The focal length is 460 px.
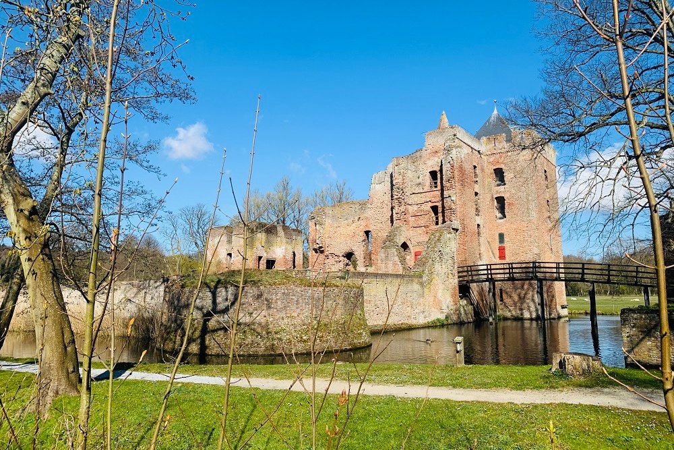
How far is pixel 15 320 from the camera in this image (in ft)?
71.4

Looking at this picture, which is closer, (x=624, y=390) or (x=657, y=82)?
(x=624, y=390)

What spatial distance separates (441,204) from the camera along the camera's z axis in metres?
27.5

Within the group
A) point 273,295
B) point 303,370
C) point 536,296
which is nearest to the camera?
point 303,370

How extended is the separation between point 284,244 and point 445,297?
10709 millimetres

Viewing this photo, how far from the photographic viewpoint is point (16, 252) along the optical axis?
3770mm

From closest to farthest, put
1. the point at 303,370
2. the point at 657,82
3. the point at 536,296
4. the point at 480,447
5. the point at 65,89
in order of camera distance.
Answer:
1. the point at 303,370
2. the point at 480,447
3. the point at 65,89
4. the point at 657,82
5. the point at 536,296

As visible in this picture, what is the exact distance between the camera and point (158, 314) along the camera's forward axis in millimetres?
17109

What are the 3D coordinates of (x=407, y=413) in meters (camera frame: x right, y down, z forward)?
(0.89, 2.38, 5.82)

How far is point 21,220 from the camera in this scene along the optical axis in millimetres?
6527

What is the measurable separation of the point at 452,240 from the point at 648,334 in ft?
48.1

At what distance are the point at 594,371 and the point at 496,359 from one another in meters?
5.29

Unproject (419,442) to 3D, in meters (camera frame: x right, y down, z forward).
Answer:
(0.89, 2.35, 4.97)

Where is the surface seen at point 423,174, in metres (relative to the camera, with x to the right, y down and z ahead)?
(5.41, -3.16, 28.73)

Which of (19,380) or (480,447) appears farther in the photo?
(19,380)

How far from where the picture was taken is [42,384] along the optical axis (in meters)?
5.95

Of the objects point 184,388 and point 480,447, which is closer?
point 480,447

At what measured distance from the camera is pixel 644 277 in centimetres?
1723

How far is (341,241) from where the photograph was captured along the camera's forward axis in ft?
101

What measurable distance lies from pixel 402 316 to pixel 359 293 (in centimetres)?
698

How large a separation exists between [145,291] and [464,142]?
19.7 m

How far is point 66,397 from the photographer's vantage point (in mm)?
6457

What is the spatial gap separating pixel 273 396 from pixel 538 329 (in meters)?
18.1
